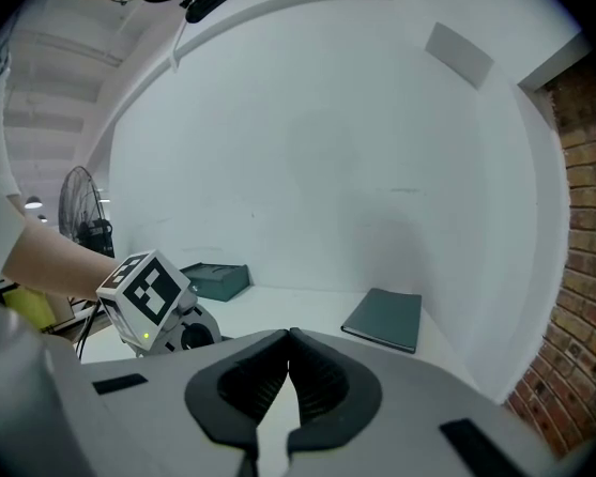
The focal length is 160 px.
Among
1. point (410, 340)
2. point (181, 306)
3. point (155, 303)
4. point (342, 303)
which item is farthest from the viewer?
point (342, 303)

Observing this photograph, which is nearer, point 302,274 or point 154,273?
point 154,273

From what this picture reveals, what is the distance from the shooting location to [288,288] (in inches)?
22.31

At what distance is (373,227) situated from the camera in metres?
0.47

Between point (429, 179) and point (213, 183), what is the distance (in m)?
0.77

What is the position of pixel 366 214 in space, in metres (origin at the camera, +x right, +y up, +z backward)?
(0.207, 0.073, -0.470)

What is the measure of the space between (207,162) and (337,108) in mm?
544

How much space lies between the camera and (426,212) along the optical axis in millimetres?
422

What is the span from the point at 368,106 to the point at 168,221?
101.0 cm

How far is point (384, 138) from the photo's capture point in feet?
1.40

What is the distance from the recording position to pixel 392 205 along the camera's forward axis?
17.63 inches

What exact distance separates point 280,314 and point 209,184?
57.7cm

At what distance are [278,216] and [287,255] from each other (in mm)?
135

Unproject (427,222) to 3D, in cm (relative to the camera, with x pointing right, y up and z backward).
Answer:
(39.5, 5.0, -42.5)

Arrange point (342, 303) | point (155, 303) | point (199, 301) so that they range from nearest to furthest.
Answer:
point (155, 303) < point (342, 303) < point (199, 301)

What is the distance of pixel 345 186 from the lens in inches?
18.74

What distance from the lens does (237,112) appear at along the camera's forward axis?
0.53 m

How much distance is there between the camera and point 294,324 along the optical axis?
1.163 ft

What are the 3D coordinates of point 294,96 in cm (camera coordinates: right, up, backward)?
(-0.4, 50.5, -47.4)

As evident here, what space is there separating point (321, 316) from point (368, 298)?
0.493 feet

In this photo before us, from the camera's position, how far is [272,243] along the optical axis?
0.56m

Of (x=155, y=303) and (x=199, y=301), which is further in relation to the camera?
(x=199, y=301)

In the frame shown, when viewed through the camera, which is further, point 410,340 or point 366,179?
point 366,179
